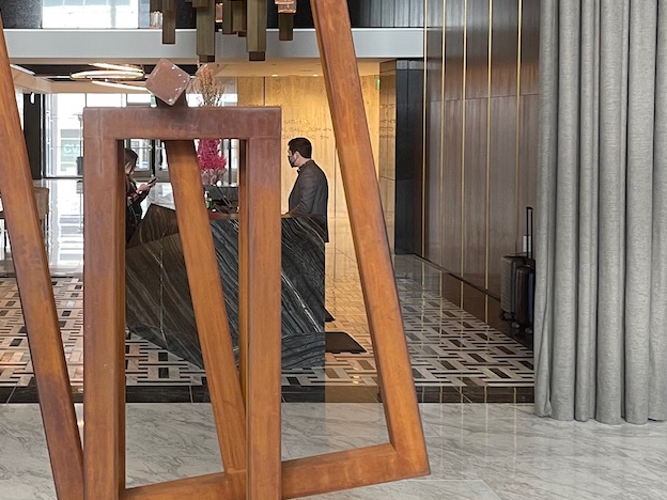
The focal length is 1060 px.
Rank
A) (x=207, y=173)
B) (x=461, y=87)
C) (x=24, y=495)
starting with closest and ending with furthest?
(x=24, y=495)
(x=207, y=173)
(x=461, y=87)

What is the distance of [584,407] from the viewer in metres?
4.63

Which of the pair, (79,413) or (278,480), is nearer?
(278,480)

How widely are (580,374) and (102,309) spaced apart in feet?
9.53

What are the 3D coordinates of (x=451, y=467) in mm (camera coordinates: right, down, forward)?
(405, 772, 3954)

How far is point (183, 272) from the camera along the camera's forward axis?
568 centimetres

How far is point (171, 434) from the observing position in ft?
13.9

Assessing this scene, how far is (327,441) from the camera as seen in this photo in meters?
4.22

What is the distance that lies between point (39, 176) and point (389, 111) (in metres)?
10.2

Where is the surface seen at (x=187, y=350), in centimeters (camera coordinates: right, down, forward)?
(-77, 54, 560)

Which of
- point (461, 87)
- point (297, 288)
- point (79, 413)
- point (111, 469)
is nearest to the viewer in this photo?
point (111, 469)

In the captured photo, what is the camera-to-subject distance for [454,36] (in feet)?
29.4

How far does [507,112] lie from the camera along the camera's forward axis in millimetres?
7560

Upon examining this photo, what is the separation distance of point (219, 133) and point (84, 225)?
332 mm

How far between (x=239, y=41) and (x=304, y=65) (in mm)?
2139

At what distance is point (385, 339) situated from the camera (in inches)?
89.7

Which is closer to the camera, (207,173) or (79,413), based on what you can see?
(79,413)

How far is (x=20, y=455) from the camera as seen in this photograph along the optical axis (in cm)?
384

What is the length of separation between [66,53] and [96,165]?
7757 mm

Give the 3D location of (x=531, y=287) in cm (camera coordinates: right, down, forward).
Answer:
(118, 22, 677)

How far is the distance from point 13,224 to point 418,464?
3.21ft

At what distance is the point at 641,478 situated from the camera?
3.92 m

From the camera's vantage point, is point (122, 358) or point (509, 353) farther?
point (509, 353)
